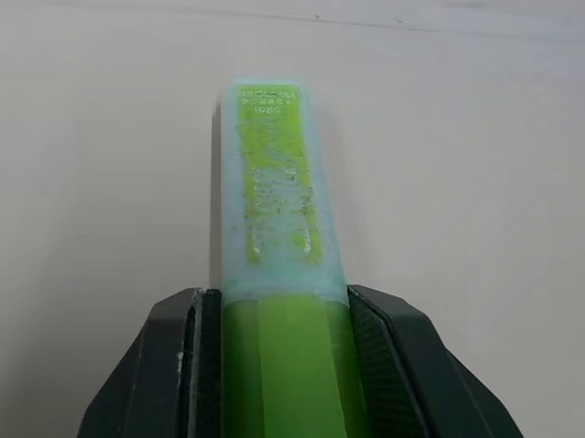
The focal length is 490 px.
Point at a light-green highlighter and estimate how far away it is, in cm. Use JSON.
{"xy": [294, 409], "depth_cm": 7.3}
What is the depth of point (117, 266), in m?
0.113
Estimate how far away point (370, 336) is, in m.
0.078
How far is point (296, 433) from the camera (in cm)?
7.1
